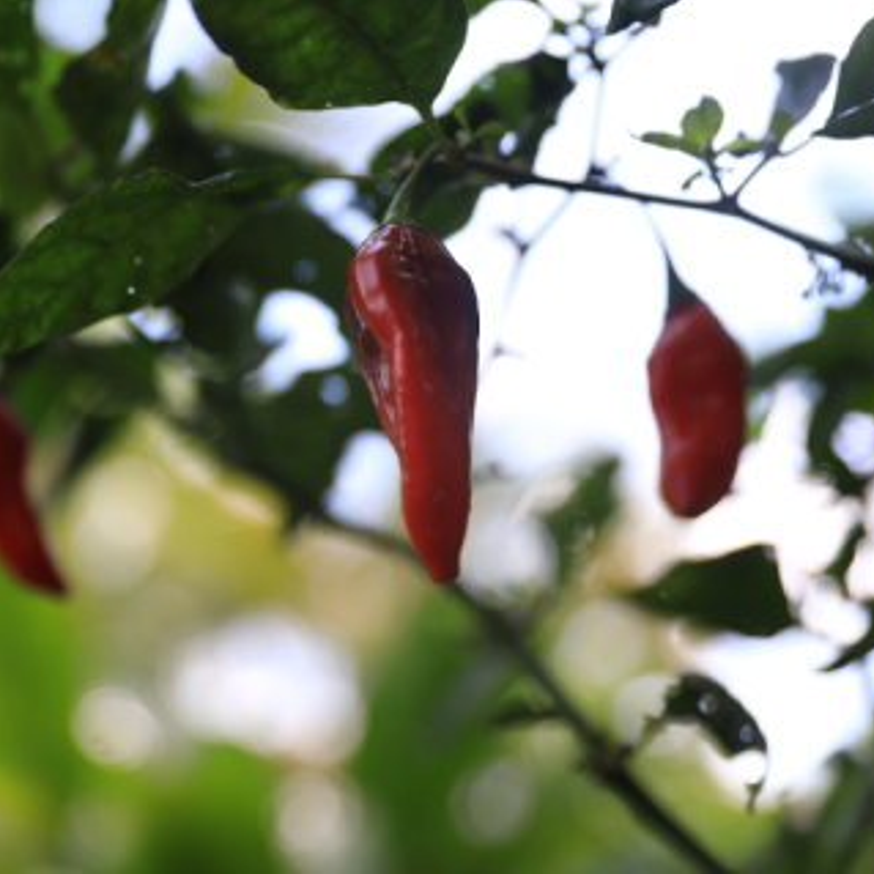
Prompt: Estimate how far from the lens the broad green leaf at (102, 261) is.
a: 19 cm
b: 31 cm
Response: a

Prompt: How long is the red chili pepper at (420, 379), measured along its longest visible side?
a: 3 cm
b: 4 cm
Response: b

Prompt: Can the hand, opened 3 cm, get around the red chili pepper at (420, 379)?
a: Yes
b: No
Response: a

